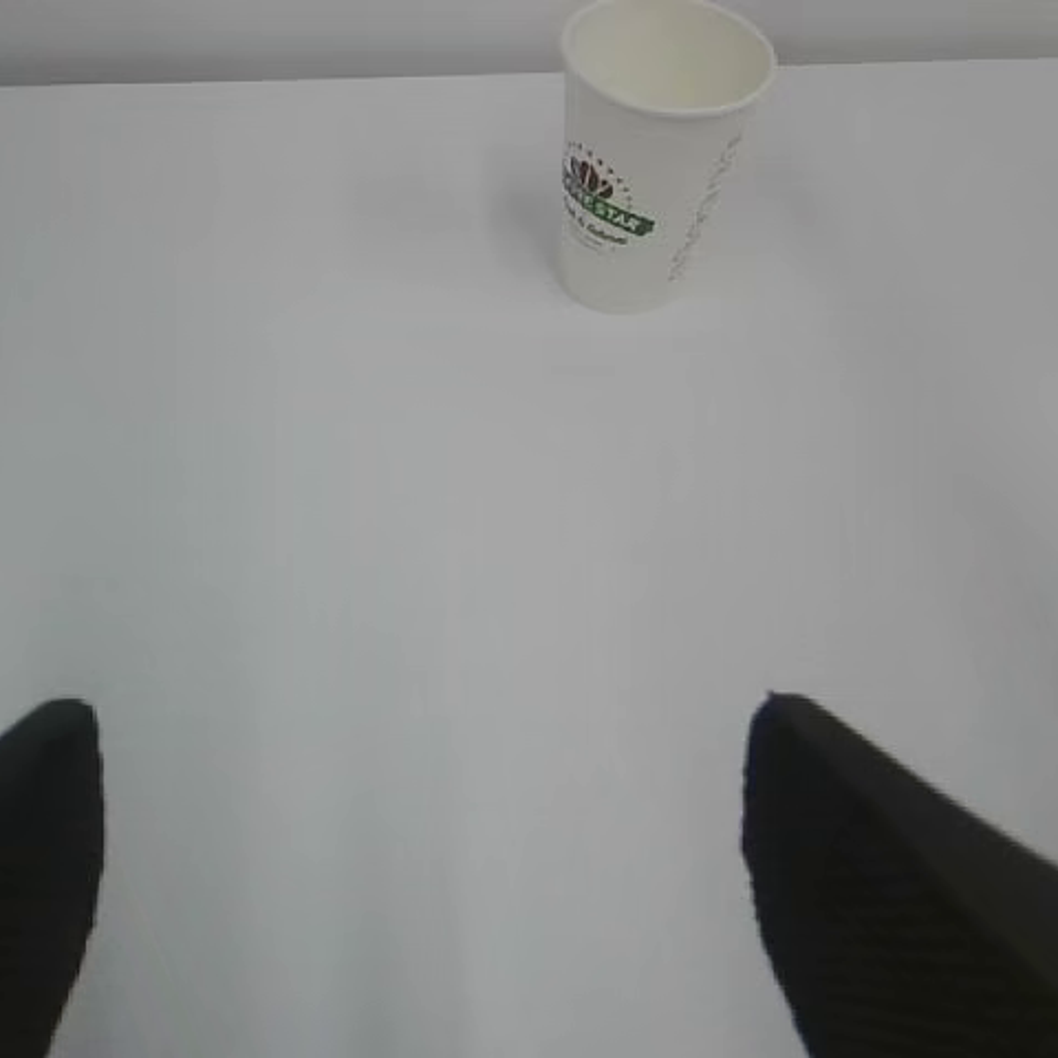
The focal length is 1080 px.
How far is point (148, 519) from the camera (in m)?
0.436
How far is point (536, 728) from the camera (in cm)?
38.2
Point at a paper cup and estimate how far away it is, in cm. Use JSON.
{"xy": [664, 76], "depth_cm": 48.6}
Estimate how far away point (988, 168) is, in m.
0.587
